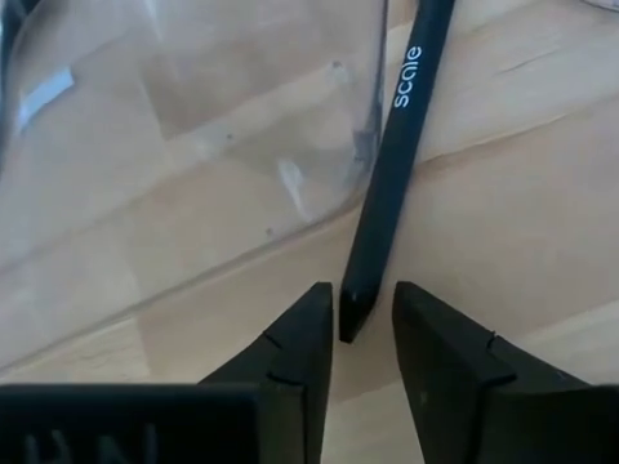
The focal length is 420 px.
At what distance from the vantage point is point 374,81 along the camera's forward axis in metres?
0.126

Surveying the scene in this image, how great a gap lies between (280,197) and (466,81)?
64 millimetres

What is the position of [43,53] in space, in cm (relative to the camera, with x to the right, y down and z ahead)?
(-9.8, -6.6, 15.6)

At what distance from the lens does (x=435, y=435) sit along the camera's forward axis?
76 millimetres

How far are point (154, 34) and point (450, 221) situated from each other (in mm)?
121

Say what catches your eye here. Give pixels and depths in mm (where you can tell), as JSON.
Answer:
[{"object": "clear bin wall", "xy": [230, 116]}, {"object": "black pen", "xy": [388, 168], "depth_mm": 112}]

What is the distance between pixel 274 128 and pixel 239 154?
1.4cm

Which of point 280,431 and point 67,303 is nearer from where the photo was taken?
point 280,431

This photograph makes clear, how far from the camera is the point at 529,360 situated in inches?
2.52

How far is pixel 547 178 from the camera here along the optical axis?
0.108 metres

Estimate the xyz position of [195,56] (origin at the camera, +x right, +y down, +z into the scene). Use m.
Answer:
(-0.039, -0.060, 0.144)

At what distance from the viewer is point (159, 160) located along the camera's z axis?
0.139m

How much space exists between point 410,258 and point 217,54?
0.094 m

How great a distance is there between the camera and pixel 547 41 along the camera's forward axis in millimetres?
116

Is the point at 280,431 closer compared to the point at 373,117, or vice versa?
the point at 280,431

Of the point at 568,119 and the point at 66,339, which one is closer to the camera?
the point at 568,119

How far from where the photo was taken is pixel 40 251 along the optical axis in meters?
0.143

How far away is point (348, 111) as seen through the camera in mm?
126
